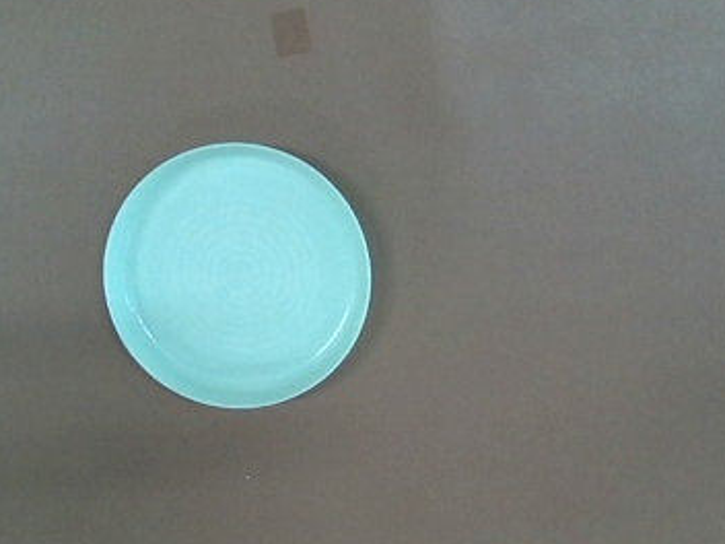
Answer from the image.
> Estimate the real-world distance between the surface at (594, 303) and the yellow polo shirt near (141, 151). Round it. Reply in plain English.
There isn't a yellow polo shirt in this view.
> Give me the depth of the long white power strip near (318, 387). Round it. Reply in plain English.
I don't see the long white power strip anywhere in the frame.
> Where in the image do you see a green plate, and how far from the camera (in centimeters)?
(237, 277), 56 cm
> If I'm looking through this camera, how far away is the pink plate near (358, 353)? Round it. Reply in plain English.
I don't see a pink plate.
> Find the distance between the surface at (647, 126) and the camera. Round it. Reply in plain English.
Seen from the camera, the surface at (647, 126) lies at a depth of 55 cm.
